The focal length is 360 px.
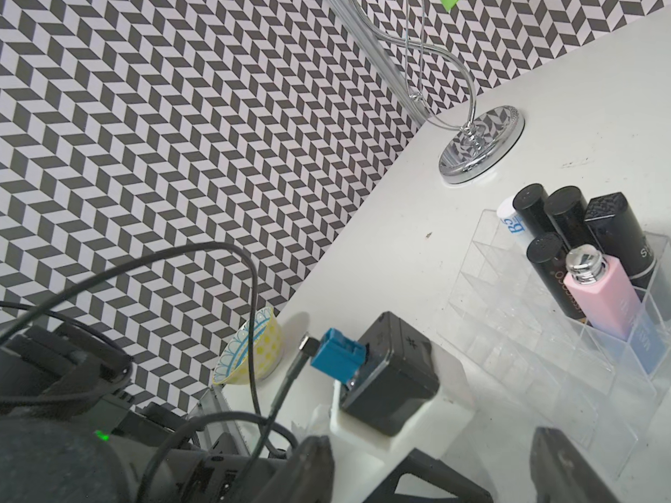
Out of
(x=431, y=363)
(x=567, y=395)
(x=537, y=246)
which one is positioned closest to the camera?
(x=431, y=363)

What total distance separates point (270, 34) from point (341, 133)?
227mm

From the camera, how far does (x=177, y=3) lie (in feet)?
2.26

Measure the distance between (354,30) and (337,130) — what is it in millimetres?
216

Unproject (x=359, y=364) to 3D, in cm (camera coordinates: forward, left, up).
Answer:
(14.6, -1.1, -4.2)

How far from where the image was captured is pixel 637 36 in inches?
15.53

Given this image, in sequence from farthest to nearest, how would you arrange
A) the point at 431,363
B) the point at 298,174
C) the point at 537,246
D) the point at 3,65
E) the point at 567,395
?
the point at 298,174, the point at 3,65, the point at 567,395, the point at 537,246, the point at 431,363

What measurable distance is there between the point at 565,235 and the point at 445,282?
213mm

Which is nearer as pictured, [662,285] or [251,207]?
[662,285]

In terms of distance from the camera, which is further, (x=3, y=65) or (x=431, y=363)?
(x=3, y=65)

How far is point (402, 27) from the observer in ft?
2.43

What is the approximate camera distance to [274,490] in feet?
0.24

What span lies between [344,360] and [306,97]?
74.1cm

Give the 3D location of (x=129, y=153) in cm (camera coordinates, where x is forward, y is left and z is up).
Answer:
(66.7, 32.4, 15.1)

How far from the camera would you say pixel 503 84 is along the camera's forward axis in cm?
61.6

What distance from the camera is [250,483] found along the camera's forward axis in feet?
0.59

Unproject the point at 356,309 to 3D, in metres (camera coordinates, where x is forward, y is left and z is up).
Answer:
(0.480, -0.033, -0.071)

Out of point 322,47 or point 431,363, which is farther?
point 322,47

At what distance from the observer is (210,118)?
2.351 ft

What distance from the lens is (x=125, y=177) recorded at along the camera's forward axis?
0.66m

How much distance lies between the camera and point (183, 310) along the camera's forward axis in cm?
71.2

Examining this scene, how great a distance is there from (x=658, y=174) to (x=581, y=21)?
1.244 feet

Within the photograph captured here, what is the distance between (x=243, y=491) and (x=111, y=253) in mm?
578
